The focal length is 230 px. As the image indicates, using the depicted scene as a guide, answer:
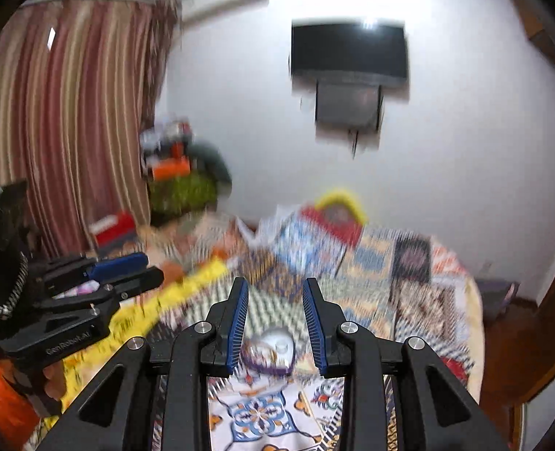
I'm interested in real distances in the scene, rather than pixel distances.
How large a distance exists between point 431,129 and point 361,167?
536mm

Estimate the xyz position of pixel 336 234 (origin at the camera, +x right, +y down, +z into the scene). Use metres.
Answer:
(0.215, 0.031, 0.796)

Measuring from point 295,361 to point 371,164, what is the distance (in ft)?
4.189

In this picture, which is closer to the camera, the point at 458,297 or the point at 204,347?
the point at 204,347

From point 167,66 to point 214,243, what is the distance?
1964 mm

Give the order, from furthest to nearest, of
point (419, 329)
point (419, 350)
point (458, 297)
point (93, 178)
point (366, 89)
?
point (93, 178) > point (366, 89) > point (458, 297) > point (419, 329) > point (419, 350)

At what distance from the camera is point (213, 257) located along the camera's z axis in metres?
0.984

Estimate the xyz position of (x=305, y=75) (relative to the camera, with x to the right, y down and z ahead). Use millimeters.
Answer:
(184, -944, 1186)

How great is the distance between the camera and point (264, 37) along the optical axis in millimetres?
1219

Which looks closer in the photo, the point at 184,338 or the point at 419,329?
the point at 184,338

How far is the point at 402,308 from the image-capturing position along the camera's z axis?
461 millimetres

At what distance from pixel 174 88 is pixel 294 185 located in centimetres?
153.0

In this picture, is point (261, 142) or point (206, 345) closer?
point (206, 345)

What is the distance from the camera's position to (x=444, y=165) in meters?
1.069

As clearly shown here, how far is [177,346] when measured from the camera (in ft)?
0.219

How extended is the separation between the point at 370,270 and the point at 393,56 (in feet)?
4.000

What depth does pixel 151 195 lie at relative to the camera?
164.7 cm

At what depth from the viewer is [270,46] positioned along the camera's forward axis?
4.071ft

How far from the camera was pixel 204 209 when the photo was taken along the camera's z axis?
1805mm

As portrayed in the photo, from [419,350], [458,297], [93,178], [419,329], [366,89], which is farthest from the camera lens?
[93,178]

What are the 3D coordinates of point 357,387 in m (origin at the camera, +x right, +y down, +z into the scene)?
(0.024, 0.048, 0.052)

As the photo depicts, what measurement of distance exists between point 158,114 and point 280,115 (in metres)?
1.277

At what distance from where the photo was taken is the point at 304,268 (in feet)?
2.114
